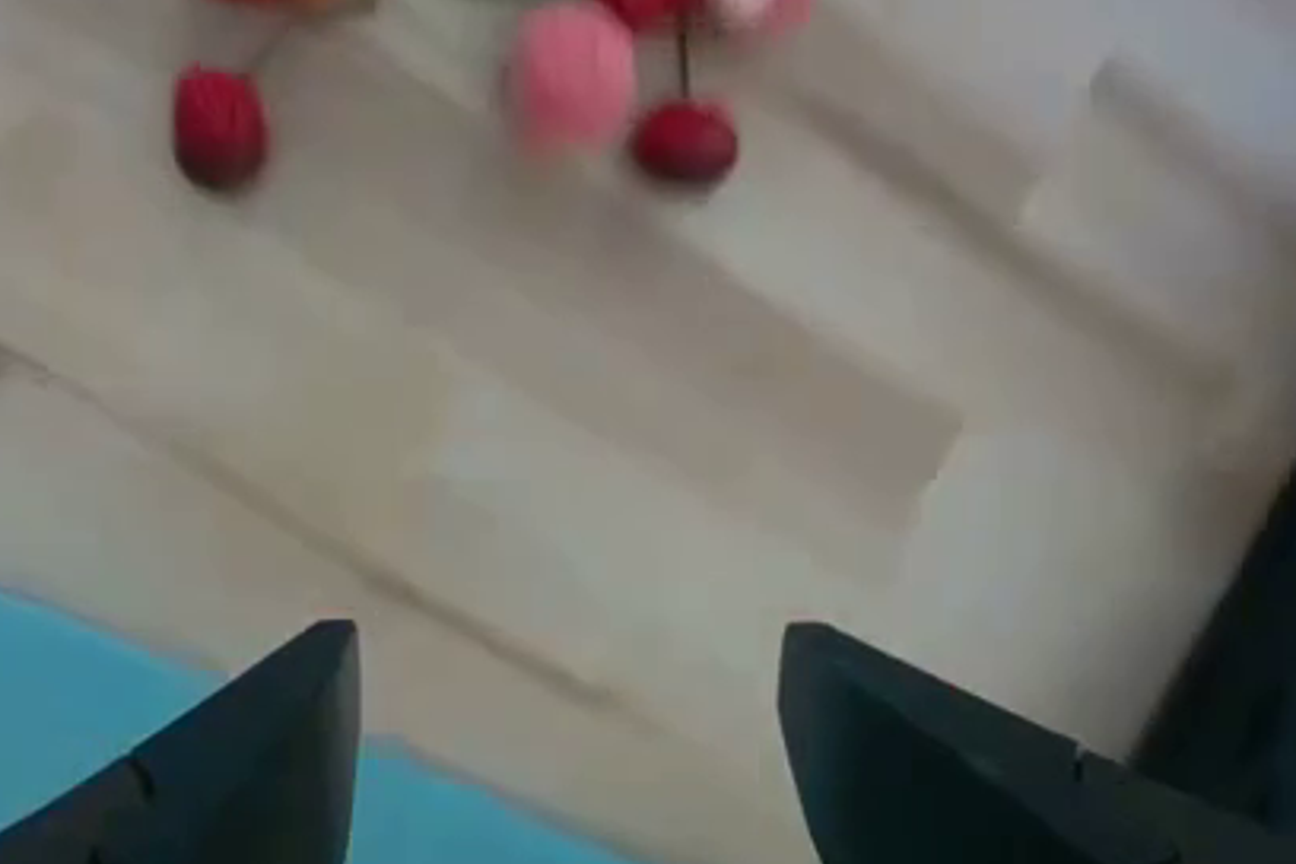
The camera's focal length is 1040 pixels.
The red cherry located at (220, 109) width? Use a full sentence.
A gripper closing on the red cherry located at (220, 109) needs an opening of about 17 mm.
